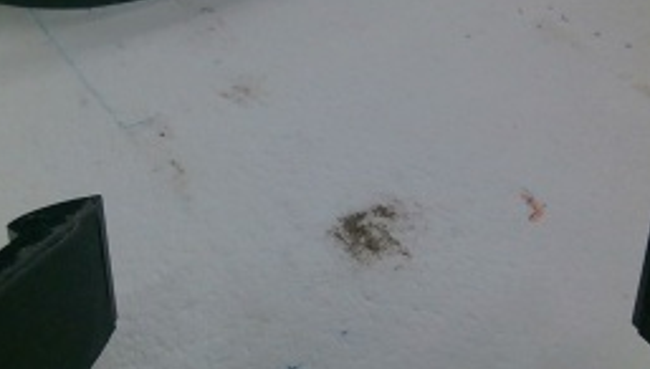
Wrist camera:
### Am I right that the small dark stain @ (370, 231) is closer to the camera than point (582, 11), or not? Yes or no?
Yes.

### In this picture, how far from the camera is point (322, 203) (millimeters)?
Looks like 170 mm.

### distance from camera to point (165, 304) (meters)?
I'd estimate 0.142 m.

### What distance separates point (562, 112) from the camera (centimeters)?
Looks like 21.2 cm.

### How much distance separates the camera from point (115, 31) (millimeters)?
Approximately 217 mm.

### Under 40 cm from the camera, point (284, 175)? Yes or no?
Yes.

